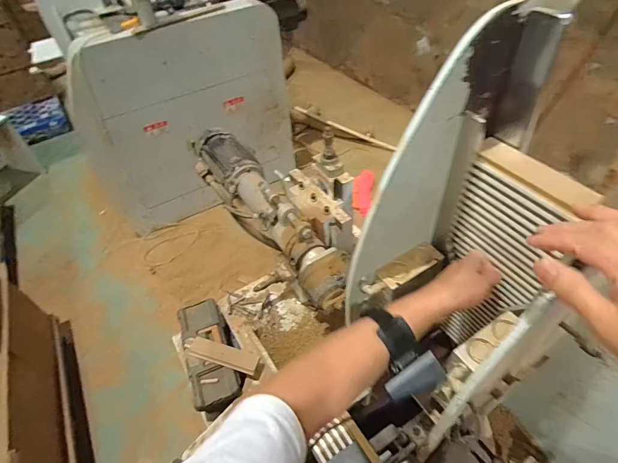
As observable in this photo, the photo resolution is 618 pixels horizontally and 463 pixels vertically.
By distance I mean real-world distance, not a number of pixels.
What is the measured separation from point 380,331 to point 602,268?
221mm

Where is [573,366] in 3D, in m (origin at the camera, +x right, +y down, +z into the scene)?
(0.416, 0.213, 0.575)

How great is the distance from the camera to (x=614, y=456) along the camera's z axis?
0.546 m

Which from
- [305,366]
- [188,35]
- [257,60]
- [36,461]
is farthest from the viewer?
[257,60]

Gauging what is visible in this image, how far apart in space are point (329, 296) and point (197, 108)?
1365mm

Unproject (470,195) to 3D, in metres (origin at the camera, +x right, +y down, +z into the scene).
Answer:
(0.206, -0.046, 0.467)

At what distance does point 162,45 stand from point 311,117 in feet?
3.604

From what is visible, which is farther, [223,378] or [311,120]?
[311,120]

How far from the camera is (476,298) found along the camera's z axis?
16.89 inches

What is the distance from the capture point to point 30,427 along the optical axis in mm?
1207

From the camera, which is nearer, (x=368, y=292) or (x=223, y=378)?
(x=368, y=292)

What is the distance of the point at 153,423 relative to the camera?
1499 millimetres

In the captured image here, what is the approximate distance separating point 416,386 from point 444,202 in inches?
9.42

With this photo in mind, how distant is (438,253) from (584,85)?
171.8 centimetres

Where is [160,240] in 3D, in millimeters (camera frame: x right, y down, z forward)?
(-798, 47, 1961)

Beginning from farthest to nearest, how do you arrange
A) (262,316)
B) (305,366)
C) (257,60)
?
1. (257,60)
2. (262,316)
3. (305,366)

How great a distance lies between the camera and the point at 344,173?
2.629 feet

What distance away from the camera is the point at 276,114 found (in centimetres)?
195.6

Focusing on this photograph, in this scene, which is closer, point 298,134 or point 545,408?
point 545,408

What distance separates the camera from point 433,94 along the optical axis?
366mm

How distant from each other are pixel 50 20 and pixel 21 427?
1800 mm

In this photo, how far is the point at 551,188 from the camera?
0.404 metres

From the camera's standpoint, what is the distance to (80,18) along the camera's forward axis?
1963 millimetres
